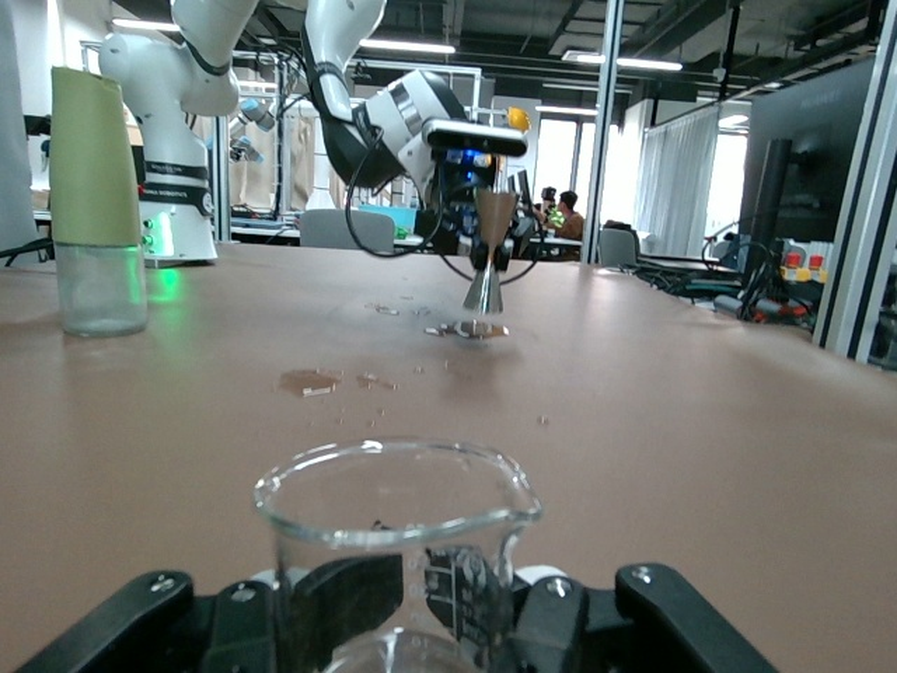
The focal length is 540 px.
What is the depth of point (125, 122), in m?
0.500
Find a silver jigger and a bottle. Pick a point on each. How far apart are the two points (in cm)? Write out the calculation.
Silver jigger: pixel (496, 206), depth ≈ 54.3 cm
Bottle: pixel (101, 281), depth ≈ 49.4 cm
Offset in the image plane ≈ 37.6 cm
Depth offset = 54.3 − 49.4 = 4.9 cm
Distance = √(offset in the image plane² + depth offset²) = √(37.6² + 4.9²) = 37.9 cm
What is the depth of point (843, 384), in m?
0.507
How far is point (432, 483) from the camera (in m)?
0.258
